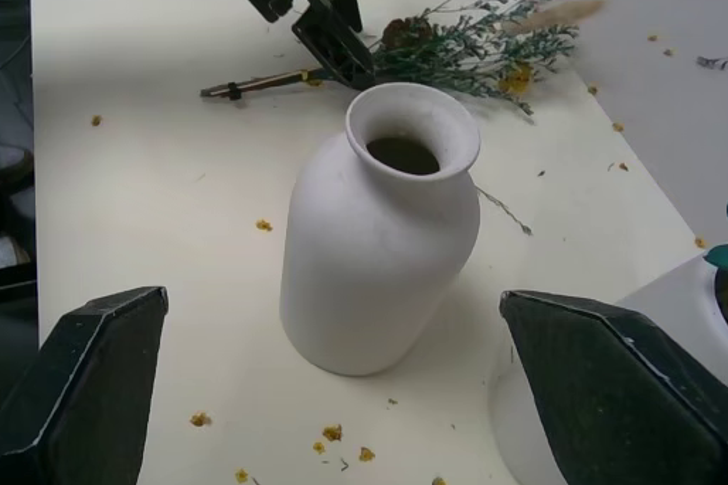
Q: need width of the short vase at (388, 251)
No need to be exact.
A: About 7 cm.
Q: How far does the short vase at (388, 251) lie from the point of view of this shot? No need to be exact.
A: About 20 cm.
